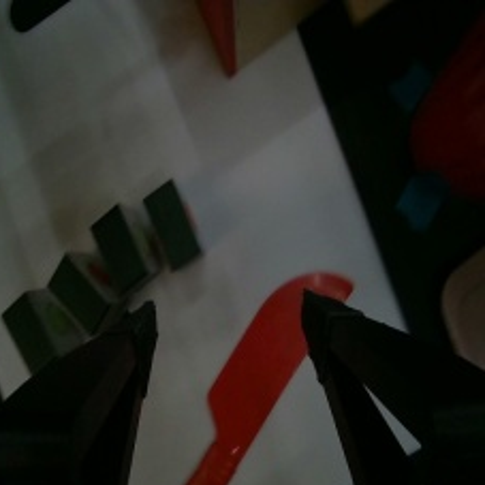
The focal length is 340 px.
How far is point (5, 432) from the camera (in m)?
0.071
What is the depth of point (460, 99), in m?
0.162
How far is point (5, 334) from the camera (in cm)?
23.4
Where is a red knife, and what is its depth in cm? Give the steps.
Position in the image: (272, 347)
Edge pixels: (212, 389), (264, 422)
Size in the image = sqrt((264 - 212)**2 + (422 - 389)**2) = 62 px
Actual size ~ 3.9 cm
Distance from the camera = focal length * actual size / size in the image = 340 * 3.9 / 62 = 21.4 cm
